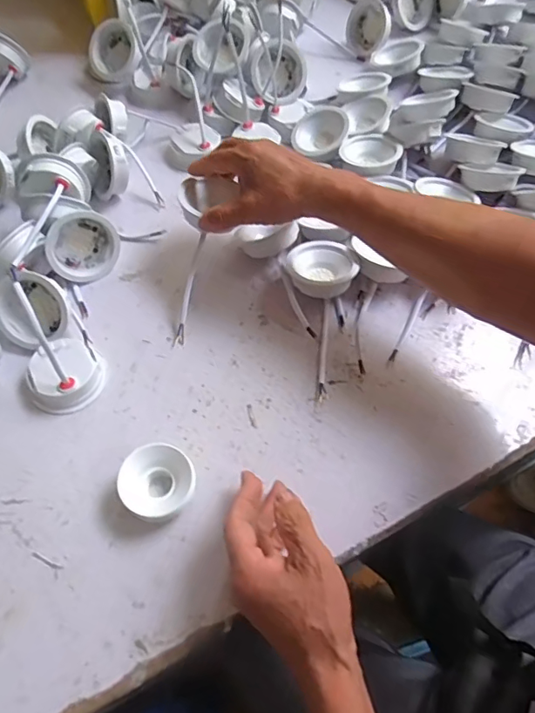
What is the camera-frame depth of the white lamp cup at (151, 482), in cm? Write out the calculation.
Edge pixels: (116, 482), (195, 482)
Actual span across the line of sight ≈ 6.3 cm
Span in the image = 195 − 116 = 79 px
Focal length ≈ 500 px
Distance from the camera = focal length × actual span / span in the image = 500 × 6.3 / 79 = 39.9 cm
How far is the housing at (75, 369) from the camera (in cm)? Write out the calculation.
Edge pixels: (25, 376), (106, 376)
Actual span across the line of sight ≈ 7.3 cm
Span in the image = 106 − 25 = 81 px
Distance from the camera = focal length × actual span / span in the image = 500 × 7.3 / 81 = 45.1 cm
